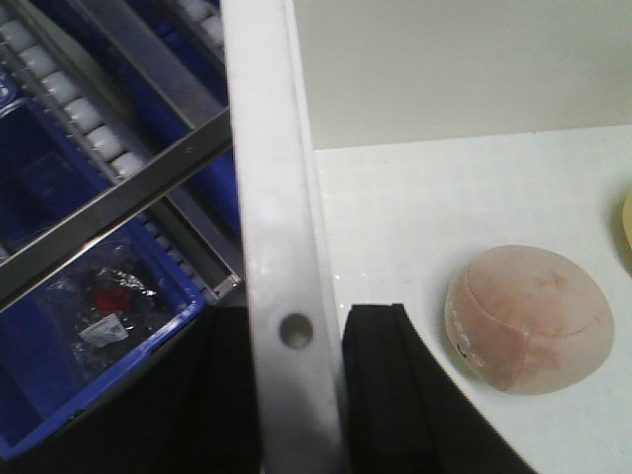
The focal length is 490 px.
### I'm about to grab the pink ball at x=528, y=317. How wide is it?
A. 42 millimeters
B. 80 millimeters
B.

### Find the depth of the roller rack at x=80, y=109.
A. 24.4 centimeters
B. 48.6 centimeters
B.

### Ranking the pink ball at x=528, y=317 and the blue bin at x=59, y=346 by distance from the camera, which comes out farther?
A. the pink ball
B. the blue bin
B.

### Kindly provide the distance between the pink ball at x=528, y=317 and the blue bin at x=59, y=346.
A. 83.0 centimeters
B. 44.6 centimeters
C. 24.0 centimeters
A.

